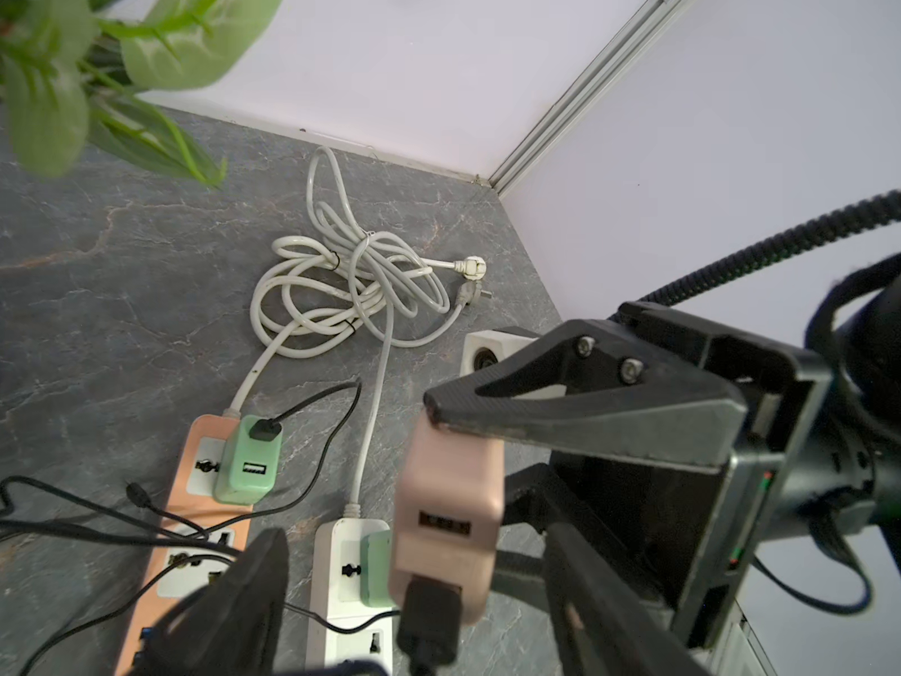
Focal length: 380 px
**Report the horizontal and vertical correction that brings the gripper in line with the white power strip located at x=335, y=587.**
It needs 49 millimeters left and 168 millimeters down.

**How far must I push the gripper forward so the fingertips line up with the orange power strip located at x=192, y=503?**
About 98 millimeters.

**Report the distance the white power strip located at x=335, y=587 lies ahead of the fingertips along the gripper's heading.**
Estimated 91 millimeters.

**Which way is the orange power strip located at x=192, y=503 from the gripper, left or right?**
Hmm, left.

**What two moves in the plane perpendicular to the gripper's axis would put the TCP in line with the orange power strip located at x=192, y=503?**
It's 131 millimeters left and 101 millimeters down.

